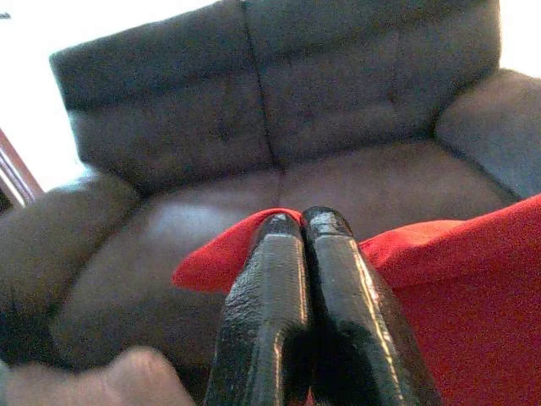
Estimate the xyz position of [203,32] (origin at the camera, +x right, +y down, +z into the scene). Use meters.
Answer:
(-0.185, -0.451, 0.913)

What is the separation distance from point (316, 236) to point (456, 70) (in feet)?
3.22

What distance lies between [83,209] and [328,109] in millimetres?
683

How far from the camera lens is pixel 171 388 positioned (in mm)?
649

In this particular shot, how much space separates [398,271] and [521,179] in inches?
27.17

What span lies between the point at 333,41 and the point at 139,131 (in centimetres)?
58.8

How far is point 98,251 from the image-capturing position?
828mm

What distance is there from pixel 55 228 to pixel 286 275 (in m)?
0.93

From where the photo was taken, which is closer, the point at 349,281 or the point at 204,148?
the point at 349,281

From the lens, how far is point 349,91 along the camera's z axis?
0.91m

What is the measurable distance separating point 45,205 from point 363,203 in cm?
77.3

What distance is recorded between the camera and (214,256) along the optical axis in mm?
105

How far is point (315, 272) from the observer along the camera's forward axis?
0.07 metres

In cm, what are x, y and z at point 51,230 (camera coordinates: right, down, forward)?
(-52.7, 6.8, 81.7)

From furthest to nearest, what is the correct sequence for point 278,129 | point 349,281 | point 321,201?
point 278,129, point 321,201, point 349,281

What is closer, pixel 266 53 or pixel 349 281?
pixel 349 281

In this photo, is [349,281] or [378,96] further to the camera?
[378,96]

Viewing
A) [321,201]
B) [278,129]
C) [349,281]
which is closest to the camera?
[349,281]

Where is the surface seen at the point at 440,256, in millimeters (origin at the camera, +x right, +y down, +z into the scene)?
(44, 14, 89)

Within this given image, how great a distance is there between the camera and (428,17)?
864 mm

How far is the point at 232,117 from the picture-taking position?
0.96 metres

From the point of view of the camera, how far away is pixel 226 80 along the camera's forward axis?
0.95 metres

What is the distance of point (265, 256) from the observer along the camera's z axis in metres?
0.07
